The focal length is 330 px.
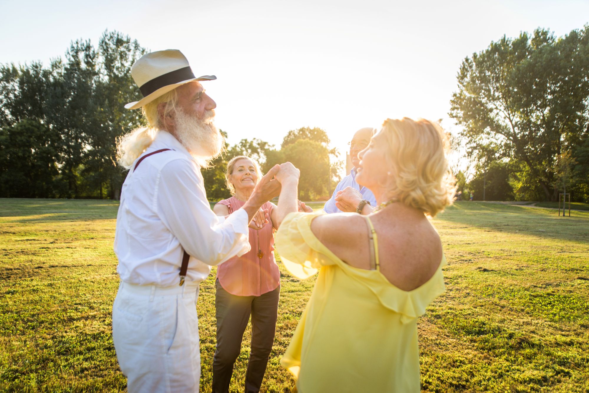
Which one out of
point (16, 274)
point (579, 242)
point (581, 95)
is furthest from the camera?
point (581, 95)

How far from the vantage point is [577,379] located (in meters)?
3.60

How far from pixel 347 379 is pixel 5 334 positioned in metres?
4.99

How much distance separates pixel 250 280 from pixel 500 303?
16.4 ft

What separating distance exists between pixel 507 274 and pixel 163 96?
27.8ft

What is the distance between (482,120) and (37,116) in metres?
53.0

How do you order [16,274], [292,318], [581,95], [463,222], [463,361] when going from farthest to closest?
[581,95], [463,222], [16,274], [292,318], [463,361]

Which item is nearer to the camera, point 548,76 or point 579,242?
point 579,242

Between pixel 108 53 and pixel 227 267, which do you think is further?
pixel 108 53

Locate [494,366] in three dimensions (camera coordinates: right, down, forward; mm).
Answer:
(2345, 1995, 3863)

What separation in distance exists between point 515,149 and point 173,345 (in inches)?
1748

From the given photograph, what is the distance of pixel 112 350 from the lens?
411 centimetres

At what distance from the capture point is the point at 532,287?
22.2ft

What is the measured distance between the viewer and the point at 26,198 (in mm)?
34656

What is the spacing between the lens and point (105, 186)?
42812 mm

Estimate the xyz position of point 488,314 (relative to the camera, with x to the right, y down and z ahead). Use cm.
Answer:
(315, 192, 536)

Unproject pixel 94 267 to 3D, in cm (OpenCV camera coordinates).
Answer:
(-476, 169, 785)

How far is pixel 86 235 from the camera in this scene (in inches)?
472

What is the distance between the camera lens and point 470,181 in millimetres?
56844

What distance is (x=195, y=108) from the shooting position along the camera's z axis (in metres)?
2.25

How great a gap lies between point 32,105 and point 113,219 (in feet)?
112

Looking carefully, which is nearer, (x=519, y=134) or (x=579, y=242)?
(x=579, y=242)

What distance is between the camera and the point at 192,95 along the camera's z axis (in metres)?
2.23
